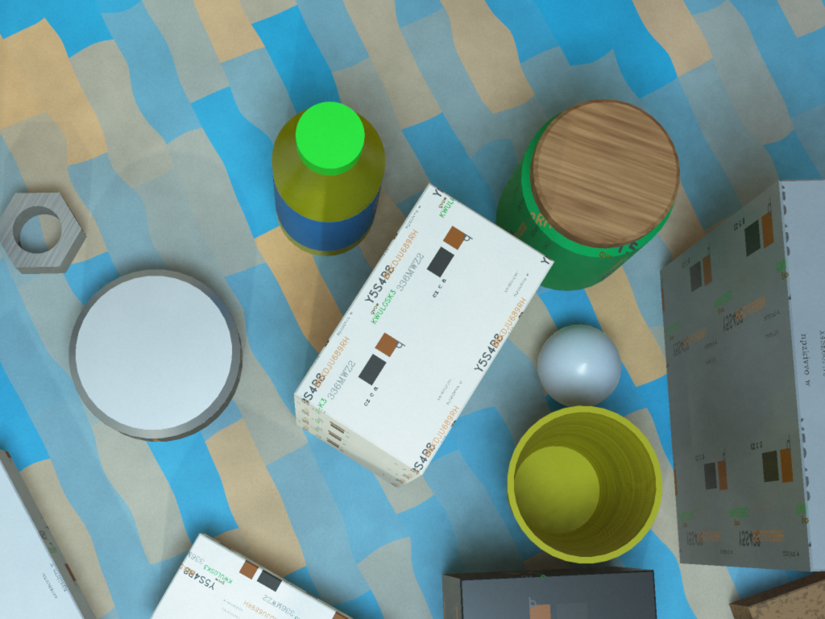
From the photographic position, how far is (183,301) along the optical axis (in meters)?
0.77

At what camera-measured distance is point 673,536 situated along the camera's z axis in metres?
0.81

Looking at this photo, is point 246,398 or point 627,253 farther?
point 246,398

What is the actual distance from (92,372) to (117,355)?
1.5 cm

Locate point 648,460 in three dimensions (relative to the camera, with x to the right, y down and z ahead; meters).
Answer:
(0.111, 0.071, 0.725)

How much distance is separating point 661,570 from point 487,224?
0.822ft

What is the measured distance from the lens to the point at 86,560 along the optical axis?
783mm

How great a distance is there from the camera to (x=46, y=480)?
78.7 centimetres

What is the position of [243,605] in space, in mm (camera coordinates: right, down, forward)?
(-82, 143, 747)

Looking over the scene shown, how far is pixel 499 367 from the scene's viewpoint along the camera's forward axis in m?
0.81

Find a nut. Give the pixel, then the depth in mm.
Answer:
(31, 209), 791 mm

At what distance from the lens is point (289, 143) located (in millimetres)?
698

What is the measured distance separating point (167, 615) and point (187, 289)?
0.16 meters

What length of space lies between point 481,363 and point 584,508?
0.625 feet

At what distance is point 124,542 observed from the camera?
78.6cm

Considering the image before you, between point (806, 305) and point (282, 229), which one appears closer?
point (806, 305)

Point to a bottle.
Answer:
[327,178]

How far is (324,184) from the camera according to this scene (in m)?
0.69

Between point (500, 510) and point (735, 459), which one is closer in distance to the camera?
point (735, 459)
